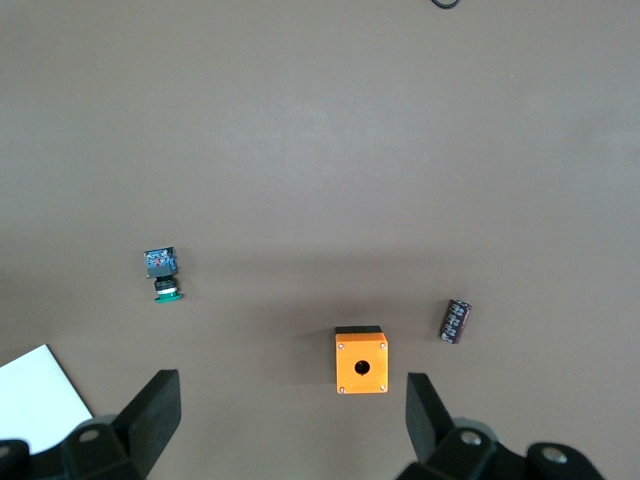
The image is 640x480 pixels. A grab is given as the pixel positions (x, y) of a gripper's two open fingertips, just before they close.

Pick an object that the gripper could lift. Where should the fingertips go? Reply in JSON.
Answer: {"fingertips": [[329, 358], [389, 357]]}

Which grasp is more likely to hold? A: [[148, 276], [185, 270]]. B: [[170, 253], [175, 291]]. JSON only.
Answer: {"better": "A", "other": "too_narrow"}

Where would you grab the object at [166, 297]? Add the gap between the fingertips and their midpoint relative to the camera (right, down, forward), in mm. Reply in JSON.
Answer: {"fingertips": [[168, 244], [177, 300]], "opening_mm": 88, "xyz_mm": [-225, 47, 581]}

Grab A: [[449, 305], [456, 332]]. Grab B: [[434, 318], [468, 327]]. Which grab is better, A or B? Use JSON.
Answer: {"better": "B", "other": "too_narrow"}

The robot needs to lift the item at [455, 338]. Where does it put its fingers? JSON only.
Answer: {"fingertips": [[434, 314], [471, 326]]}

